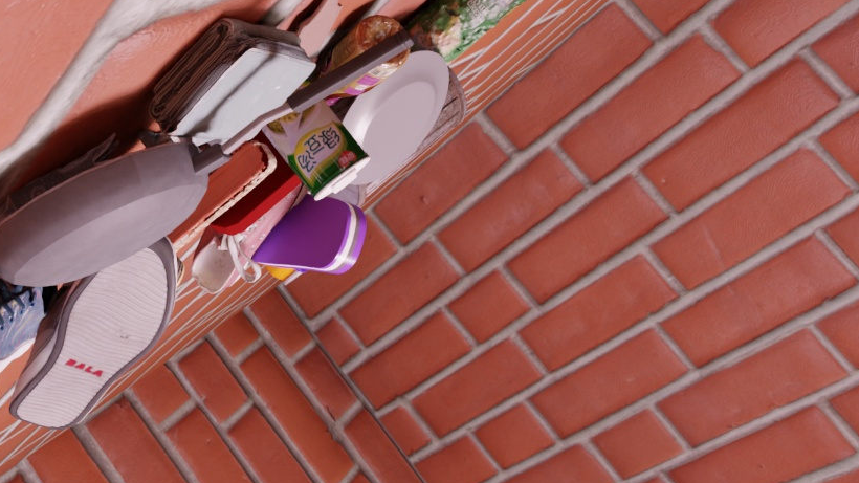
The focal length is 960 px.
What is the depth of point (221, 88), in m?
0.715
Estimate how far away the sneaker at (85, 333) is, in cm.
93.7
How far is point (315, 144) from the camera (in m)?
0.904
